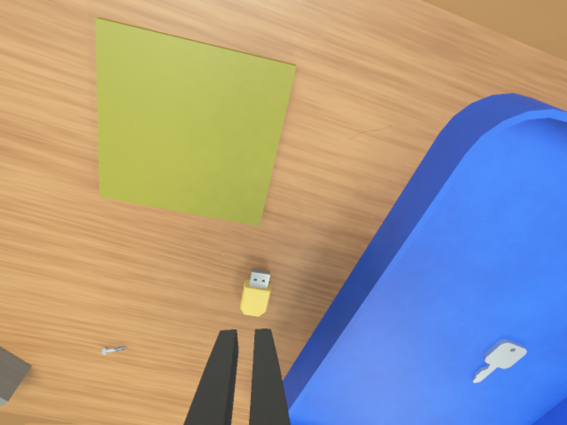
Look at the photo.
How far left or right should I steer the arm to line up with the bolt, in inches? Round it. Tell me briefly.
My estimate is 4 in left.

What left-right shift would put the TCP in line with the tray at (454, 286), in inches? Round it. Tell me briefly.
Around 5 in right.

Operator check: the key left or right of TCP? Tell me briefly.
Looks like right.

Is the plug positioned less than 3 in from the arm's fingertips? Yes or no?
no

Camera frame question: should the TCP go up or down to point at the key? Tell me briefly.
Down in the wrist-cam view.

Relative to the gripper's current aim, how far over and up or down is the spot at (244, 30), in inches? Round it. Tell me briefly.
Shift 0 in left and 3 in up.

